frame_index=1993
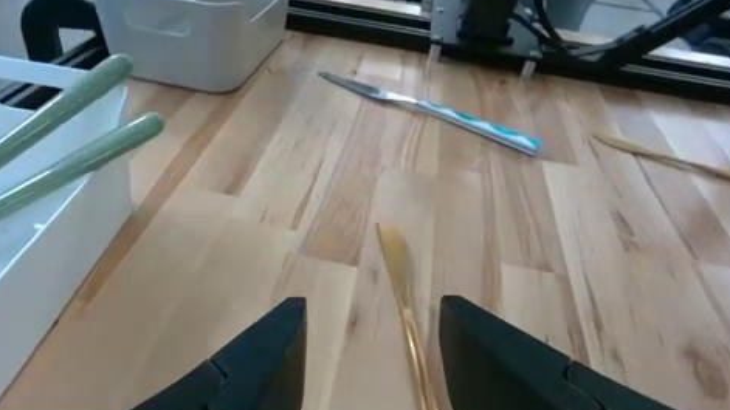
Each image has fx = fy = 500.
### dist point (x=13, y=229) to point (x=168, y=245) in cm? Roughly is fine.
9 cm.

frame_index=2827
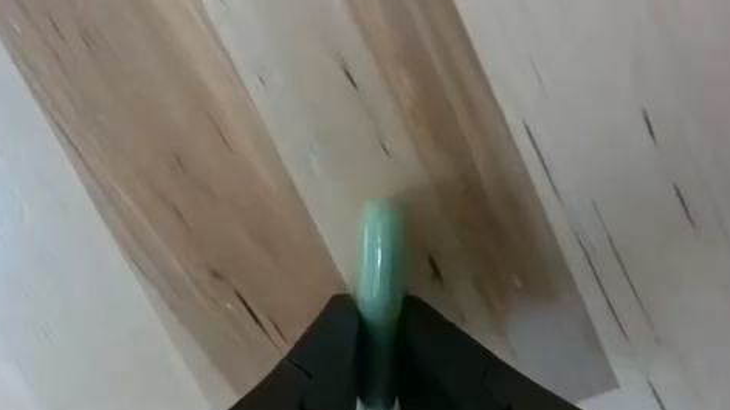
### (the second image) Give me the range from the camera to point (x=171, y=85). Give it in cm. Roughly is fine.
9 cm.

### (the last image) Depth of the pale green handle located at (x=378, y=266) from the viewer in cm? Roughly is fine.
10 cm.

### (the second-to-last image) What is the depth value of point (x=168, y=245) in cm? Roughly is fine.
30 cm.

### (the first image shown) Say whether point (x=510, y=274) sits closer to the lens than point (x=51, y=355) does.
No.

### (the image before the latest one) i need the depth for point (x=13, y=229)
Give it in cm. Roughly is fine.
28 cm.

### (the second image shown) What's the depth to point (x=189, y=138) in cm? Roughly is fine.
10 cm.

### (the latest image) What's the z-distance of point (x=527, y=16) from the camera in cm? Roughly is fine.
9 cm.

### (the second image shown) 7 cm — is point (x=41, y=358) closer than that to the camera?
No.

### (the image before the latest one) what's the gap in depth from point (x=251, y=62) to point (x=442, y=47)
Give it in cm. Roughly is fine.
11 cm.

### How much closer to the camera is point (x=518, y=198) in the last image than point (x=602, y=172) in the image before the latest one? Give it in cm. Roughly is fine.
34 cm.

